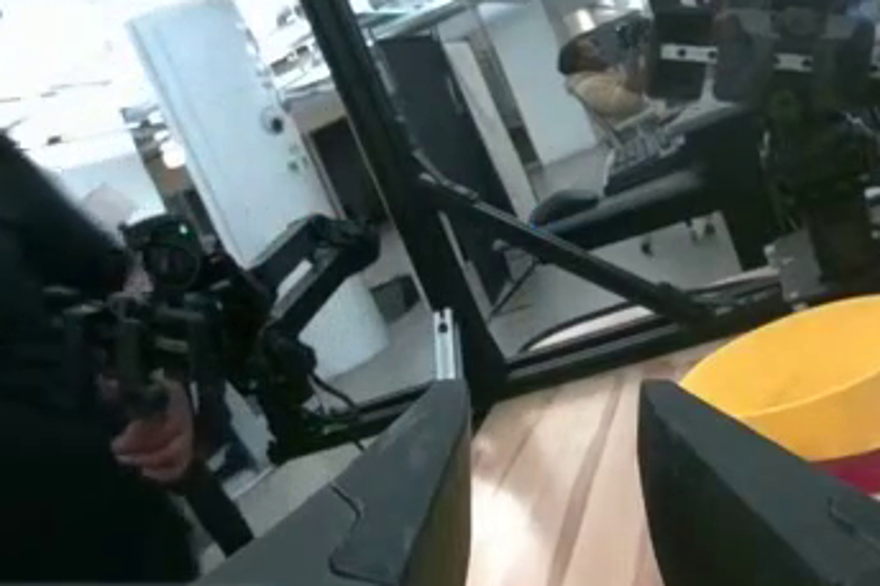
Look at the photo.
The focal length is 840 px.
Q: Say whether the yellow bowl at (773,377) is less than 600 mm from the pincer tips.
A: yes
